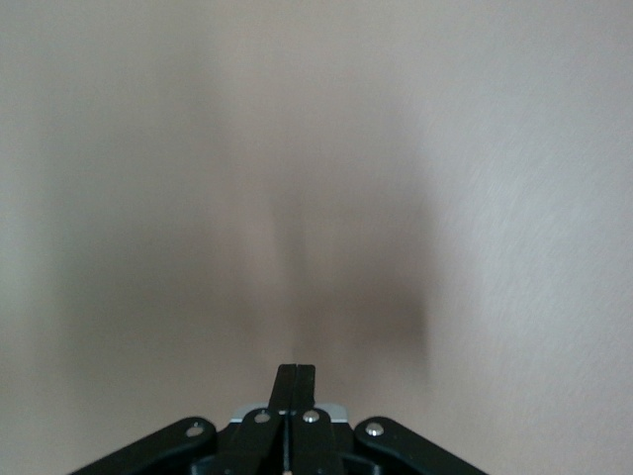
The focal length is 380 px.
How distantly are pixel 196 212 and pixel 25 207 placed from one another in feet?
0.370

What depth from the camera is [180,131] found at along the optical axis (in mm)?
194

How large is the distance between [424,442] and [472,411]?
79 millimetres

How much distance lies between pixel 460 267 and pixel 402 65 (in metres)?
0.091

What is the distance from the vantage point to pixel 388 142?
0.169m

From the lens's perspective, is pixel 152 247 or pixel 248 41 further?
pixel 152 247

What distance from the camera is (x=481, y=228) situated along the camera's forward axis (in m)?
0.162

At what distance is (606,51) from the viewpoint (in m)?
0.147

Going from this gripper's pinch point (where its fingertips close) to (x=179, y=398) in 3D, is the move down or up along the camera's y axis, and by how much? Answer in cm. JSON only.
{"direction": "down", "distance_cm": 2.2}

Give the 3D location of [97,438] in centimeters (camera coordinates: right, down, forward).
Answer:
(-12.9, 11.5, 22.1)

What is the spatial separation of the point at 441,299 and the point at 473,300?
13 mm

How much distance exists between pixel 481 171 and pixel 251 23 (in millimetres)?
126

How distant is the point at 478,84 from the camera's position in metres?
0.159

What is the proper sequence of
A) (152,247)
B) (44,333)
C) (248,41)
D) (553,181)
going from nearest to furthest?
(553,181) < (248,41) < (152,247) < (44,333)

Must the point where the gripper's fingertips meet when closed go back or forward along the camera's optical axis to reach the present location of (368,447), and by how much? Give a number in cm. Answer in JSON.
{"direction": "back", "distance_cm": 6.1}

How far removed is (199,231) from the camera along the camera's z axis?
7.68 inches

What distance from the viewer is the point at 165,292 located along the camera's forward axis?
202 mm

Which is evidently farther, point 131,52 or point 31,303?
point 31,303

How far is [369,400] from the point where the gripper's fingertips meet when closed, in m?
0.039

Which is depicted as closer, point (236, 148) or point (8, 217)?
point (236, 148)

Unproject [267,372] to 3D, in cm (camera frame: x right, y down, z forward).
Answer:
(-2.6, 6.5, 19.1)

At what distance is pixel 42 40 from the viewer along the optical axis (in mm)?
210

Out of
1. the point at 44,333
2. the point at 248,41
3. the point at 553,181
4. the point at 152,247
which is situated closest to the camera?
the point at 553,181

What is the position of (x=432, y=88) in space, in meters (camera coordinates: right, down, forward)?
(0.048, -0.065, 0.163)

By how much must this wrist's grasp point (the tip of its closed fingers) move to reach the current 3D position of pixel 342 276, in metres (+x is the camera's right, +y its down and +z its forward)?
(0.021, -0.046, 0.014)

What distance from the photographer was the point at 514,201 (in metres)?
0.158

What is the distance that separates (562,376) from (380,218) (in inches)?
3.96
